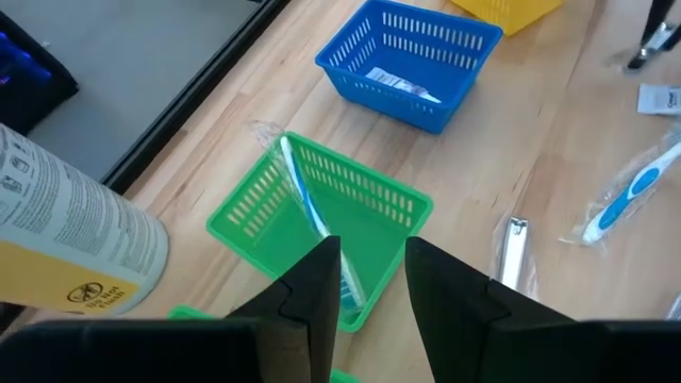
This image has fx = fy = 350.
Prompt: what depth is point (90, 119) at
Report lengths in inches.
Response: 70.6 inches

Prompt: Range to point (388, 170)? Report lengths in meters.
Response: 0.340 meters

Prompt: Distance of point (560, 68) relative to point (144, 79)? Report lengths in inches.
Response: 81.7 inches

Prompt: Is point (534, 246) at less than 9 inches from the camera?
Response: No

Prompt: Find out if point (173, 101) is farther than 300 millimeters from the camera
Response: Yes

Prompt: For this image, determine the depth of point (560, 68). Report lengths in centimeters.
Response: 36.0 centimeters

